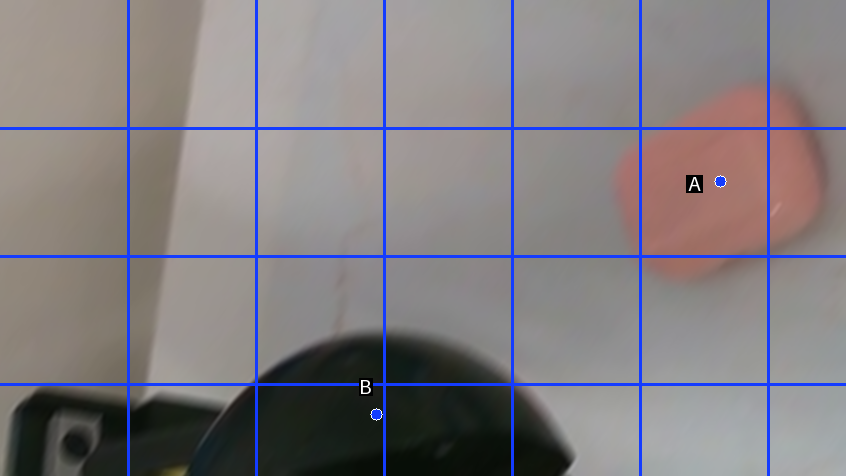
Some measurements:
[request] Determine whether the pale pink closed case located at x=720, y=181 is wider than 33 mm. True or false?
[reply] true
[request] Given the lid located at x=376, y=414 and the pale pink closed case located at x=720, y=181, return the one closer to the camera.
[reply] The nearer one is the lid.
